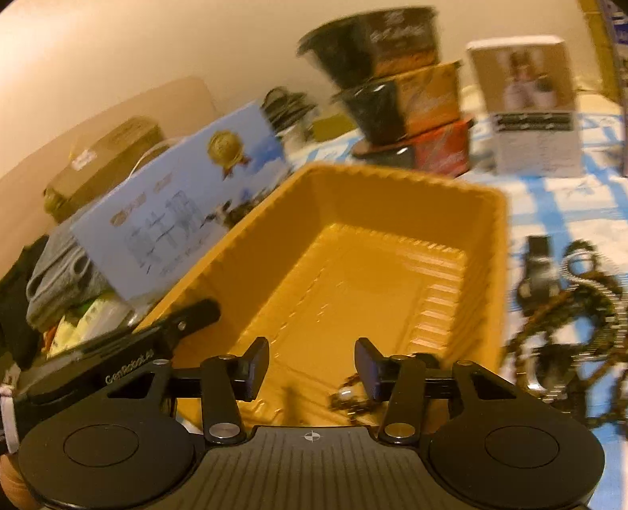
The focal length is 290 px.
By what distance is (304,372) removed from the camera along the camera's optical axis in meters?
0.210

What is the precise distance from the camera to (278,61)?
3.521 ft

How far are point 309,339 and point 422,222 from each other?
0.154 metres

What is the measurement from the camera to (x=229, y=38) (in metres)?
1.036

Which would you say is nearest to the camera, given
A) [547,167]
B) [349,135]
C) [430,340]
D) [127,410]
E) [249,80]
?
[127,410]

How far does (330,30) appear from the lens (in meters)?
0.273

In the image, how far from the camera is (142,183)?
27.6 cm

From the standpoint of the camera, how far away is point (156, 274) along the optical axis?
0.301m

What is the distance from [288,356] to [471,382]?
0.566 feet

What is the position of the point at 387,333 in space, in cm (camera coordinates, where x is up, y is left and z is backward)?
(-6.0, -5.7, -22.2)

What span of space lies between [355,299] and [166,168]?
0.241m

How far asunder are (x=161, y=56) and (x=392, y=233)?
1.455m

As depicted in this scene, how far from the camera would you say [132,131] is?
752 millimetres

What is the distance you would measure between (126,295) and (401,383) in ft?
1.015

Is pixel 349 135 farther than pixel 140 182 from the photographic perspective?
Yes

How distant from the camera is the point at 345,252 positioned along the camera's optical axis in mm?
302

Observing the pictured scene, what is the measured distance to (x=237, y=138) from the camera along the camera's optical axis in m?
0.336

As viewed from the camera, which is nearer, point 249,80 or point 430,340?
point 430,340

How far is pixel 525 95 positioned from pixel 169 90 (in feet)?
4.414

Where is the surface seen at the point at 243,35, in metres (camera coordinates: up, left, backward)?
(0.962, 0.301, -1.014)

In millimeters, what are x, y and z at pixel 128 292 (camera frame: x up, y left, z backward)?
(-38, 205, -282)

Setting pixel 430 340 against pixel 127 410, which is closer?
pixel 127 410

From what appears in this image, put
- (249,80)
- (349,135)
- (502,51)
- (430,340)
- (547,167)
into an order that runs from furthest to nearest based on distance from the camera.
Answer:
1. (249,80)
2. (349,135)
3. (547,167)
4. (502,51)
5. (430,340)
